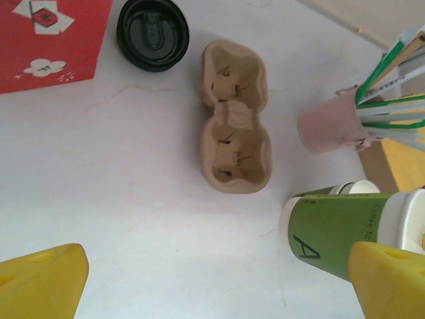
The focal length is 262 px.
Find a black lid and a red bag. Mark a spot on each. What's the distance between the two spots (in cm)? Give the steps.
Black lid: pixel (152, 34), depth ≈ 34.9 cm
Red bag: pixel (46, 39), depth ≈ 21.8 cm
Offset across the image ≈ 8.9 cm
Depth offset = 34.9 - 21.8 = 13.1 cm
Total distance = sqrt(offset across the image^2 + depth offset^2) = sqrt(8.9^2 + 13.1^2) = 15.8 cm
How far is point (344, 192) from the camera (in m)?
0.332
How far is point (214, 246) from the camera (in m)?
0.363
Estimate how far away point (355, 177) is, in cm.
54.0
